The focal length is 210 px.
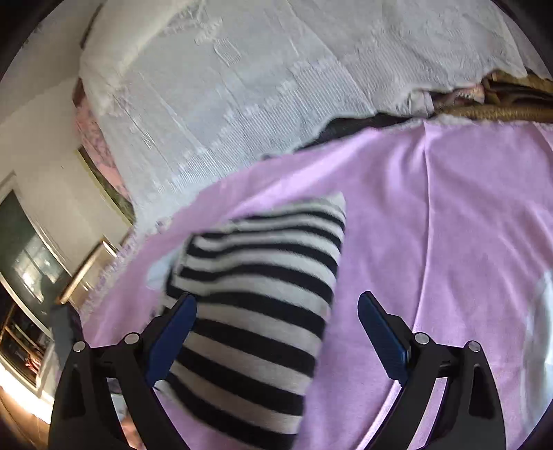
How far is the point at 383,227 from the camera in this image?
0.21m

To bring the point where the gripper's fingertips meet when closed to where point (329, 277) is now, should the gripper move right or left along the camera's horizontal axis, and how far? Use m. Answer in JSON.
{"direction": "right", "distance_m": 0.042}

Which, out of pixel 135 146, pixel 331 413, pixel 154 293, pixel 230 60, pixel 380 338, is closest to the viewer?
pixel 380 338

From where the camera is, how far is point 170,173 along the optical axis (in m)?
0.69

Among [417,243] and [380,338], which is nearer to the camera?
[380,338]

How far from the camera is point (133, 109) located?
534 mm

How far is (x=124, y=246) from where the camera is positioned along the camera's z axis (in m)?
0.77

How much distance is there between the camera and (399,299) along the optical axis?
5.81 inches

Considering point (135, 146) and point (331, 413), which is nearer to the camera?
point (331, 413)

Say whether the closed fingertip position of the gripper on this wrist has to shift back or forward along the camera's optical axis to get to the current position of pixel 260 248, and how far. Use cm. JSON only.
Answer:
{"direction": "forward", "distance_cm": 6.3}

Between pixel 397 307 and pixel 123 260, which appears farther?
pixel 123 260

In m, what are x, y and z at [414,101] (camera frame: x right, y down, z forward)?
(0.294, -0.290, 0.322)

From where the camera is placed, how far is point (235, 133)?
547 mm

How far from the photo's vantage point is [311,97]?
16.56 inches

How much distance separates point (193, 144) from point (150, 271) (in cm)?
42.2

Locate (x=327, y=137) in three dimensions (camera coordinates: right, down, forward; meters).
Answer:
(0.122, -0.242, 0.477)

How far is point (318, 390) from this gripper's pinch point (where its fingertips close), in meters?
0.08

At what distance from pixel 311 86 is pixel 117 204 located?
1.54 meters

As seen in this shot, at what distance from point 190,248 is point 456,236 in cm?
28.7

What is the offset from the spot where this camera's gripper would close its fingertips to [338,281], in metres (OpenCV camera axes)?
(0.056, 0.007, 0.063)

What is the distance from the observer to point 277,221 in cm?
23.0

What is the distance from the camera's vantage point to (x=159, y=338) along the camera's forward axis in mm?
71

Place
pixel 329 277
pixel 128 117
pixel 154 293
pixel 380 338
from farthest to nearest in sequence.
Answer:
pixel 128 117 > pixel 154 293 > pixel 329 277 > pixel 380 338

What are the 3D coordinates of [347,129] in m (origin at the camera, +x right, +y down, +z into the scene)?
(0.167, -0.253, 0.446)

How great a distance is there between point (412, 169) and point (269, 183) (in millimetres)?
254

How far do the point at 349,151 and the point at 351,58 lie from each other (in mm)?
236

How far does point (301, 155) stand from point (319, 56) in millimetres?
246
